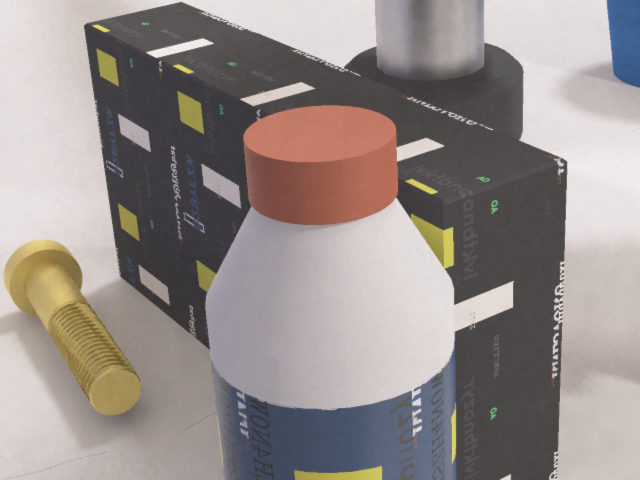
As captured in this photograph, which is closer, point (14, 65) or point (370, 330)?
point (370, 330)

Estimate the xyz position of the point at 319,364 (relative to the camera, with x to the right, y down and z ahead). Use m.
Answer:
(0.000, 0.024, 0.242)

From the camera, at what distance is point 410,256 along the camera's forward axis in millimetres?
250

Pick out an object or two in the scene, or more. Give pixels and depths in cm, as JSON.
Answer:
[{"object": "bottle", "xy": [331, 313], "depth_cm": 24.1}]

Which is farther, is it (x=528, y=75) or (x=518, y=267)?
(x=528, y=75)

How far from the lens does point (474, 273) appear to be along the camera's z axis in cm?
28.4

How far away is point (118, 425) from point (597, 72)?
345 mm

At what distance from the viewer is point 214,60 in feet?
1.21

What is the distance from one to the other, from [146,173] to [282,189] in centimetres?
17.1

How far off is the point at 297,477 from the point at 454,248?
2.43 inches

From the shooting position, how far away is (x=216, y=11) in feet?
2.47

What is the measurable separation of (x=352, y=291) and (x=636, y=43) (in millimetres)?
384

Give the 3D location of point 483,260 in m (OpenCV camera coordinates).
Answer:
(0.037, 0.005, 0.284)

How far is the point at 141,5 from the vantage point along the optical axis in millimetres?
775

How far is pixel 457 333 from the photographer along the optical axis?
28.8 cm

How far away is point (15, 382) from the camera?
39.3 cm

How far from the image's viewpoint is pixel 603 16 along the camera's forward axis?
701mm

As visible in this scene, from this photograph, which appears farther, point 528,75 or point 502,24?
point 502,24
